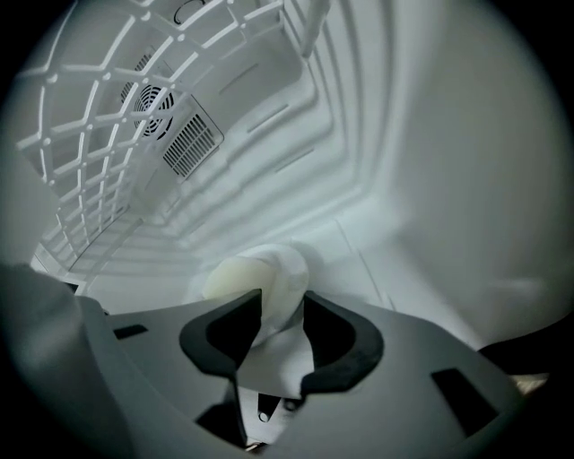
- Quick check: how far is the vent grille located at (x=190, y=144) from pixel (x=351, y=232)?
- 23.1 cm
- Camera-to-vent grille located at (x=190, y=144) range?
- 14.5 cm
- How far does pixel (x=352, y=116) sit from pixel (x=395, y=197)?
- 7.8 cm
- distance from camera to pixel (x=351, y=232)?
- 13.6 cm
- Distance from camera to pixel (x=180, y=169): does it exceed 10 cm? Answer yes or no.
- yes
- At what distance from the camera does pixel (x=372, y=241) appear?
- 11.5 cm
